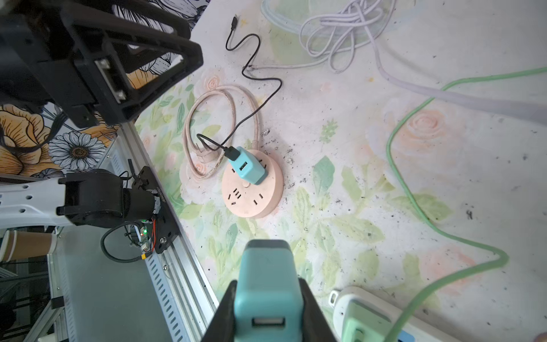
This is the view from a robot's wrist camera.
> Depth to the spot at pixel (73,258), please.
1. 582 mm 2. 867 mm
1. 582 mm
> camera to the spot at pixel (342,202) distance pls
1. 144 mm 2. 255 mm
2. 255 mm
> depth from camera for the spot at pixel (48,271)
1. 444 mm 2. 654 mm
2. 654 mm
> How far away from the viewer does the spot at pixel (331,220) sit?
1. 1058 mm 2. 258 mm 3. 522 mm 4. 127 mm
2. 258 mm
> Distance of the spot at pixel (304,196) from the lens?
1. 281 mm 2. 474 mm
1. 281 mm
